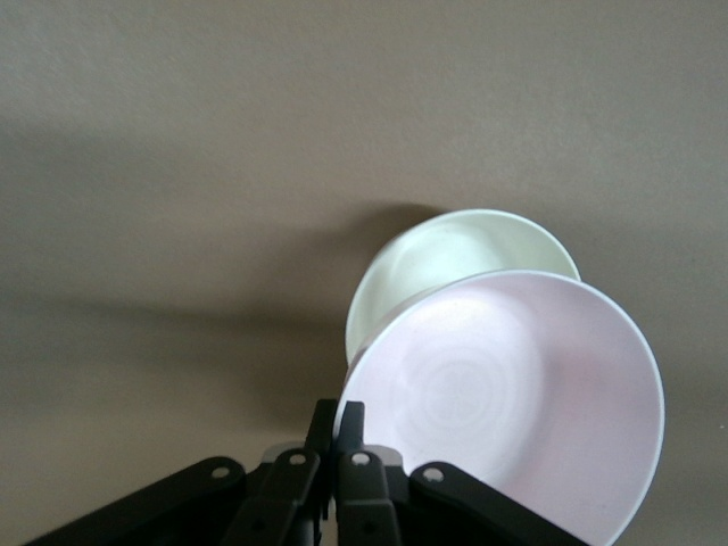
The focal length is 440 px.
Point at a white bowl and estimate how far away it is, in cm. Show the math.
Location: (456, 245)
Edges: (350, 305), (548, 232)
Span in the image = √((548 − 350)² + (305 − 232)²) = 211 px
True span ≈ 10.4 cm
Distance from the camera = focal length × true span ÷ span in the image = 440 × 10.4 ÷ 211 = 21.7 cm
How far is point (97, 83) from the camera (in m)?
0.20
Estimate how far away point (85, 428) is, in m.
0.24
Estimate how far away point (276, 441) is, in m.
0.26
